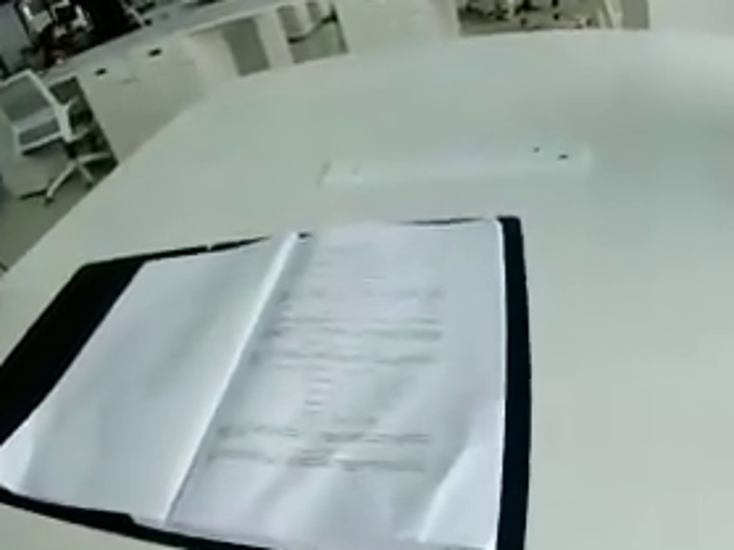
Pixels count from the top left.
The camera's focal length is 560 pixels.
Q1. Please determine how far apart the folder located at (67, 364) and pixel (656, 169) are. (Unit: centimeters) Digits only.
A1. 60.1

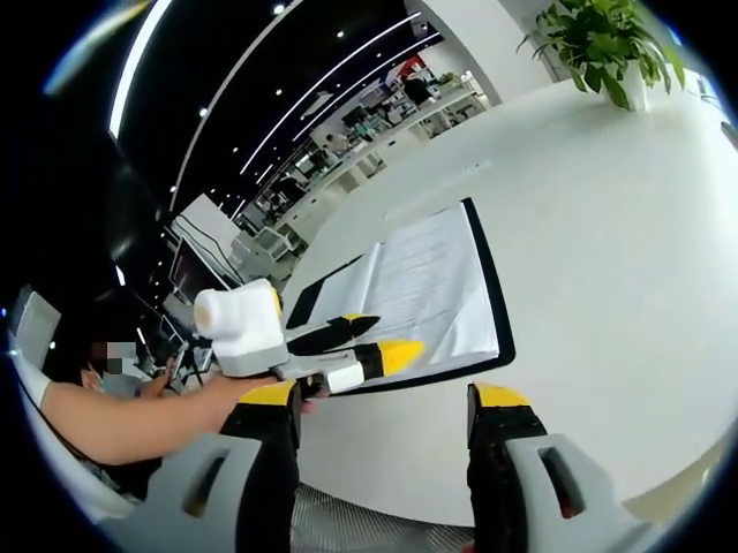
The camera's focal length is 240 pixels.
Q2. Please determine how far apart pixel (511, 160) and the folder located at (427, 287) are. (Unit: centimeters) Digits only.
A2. 33.7

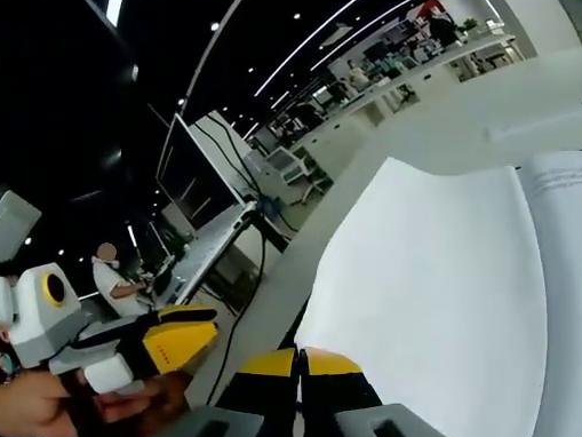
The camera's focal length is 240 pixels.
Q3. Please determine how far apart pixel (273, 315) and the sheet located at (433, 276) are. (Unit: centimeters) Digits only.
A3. 25.5

